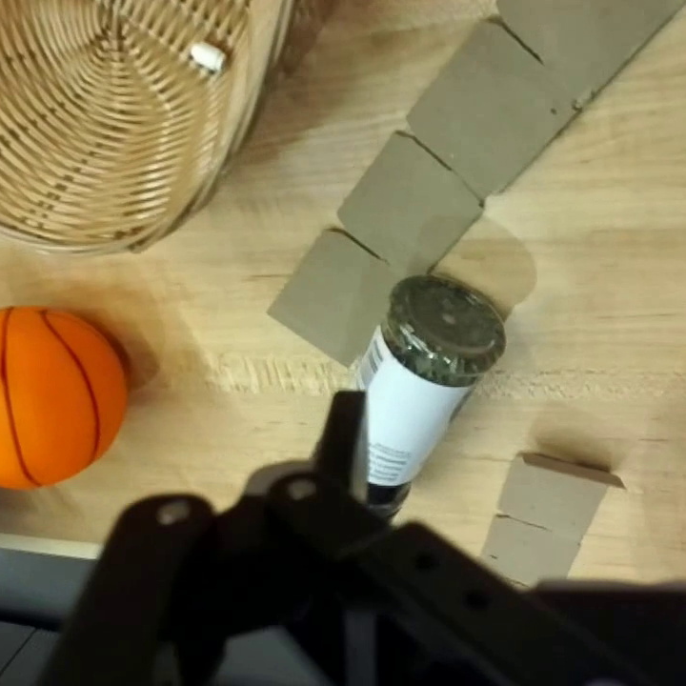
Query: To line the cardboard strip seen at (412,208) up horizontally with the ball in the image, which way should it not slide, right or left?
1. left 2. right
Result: 2.
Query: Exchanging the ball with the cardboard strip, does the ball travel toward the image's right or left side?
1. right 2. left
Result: 1.
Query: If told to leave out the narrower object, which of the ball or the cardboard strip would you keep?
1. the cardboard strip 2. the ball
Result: 2.
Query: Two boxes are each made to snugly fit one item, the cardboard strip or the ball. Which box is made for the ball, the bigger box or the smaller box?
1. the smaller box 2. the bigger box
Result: 2.
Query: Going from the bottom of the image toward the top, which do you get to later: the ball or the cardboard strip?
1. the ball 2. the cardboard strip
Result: 2.
